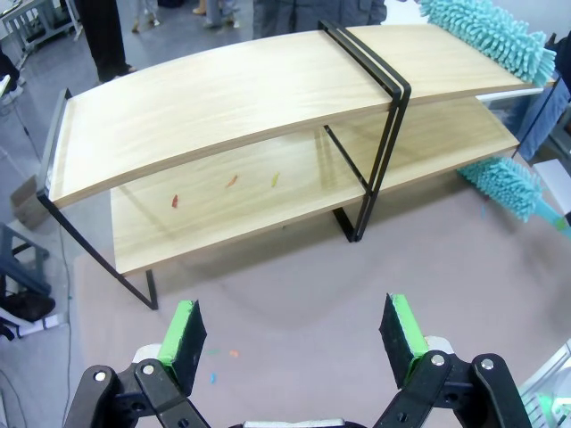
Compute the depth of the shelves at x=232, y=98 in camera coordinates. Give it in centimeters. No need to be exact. About 35 cm from the camera.
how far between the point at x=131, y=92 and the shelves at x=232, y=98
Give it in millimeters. Around 144 mm, point to point.
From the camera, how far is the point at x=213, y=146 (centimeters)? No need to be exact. Roughly 31 cm.
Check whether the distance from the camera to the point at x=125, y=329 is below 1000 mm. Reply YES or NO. YES
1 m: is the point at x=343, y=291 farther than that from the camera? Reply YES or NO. NO
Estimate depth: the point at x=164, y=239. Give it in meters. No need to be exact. Looks like 0.46 m.
